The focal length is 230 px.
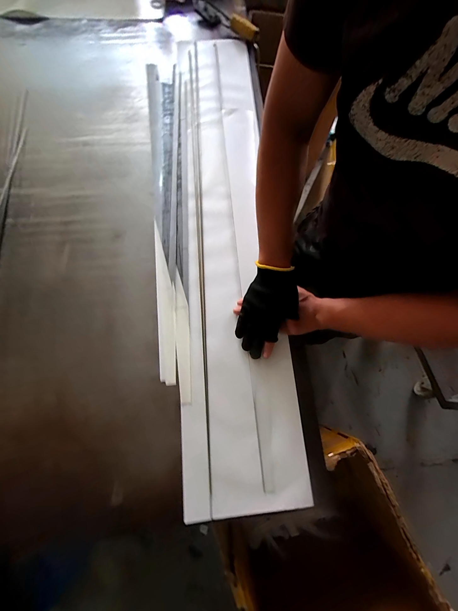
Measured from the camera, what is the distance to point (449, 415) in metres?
1.21

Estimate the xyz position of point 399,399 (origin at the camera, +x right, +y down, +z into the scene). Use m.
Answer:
(0.911, 0.503, 1.251)

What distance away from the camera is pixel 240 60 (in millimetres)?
772

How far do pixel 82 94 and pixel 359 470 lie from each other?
1.55m

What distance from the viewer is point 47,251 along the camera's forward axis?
573mm

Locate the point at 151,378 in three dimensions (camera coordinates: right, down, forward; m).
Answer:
(-0.159, 0.149, 0.479)

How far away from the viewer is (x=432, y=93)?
183mm

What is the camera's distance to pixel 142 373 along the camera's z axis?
0.48m

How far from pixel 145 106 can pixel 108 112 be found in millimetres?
112

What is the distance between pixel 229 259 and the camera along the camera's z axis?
1.881 feet

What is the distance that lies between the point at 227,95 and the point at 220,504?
1.06 m

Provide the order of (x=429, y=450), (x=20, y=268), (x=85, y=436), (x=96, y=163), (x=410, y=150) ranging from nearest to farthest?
(x=410, y=150) < (x=85, y=436) < (x=20, y=268) < (x=96, y=163) < (x=429, y=450)

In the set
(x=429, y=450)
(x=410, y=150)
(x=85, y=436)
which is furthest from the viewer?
(x=429, y=450)

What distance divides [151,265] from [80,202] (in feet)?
0.85

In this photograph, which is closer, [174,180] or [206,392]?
[206,392]

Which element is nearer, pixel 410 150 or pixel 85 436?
pixel 410 150

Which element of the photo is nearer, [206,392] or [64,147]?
[206,392]

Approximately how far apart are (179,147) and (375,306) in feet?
2.12

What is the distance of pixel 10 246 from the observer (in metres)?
0.56

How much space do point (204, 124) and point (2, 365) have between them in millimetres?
780

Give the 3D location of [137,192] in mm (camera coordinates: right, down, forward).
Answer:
(-231, -287, 596)

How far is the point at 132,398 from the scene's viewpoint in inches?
18.37

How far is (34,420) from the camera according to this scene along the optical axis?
422mm
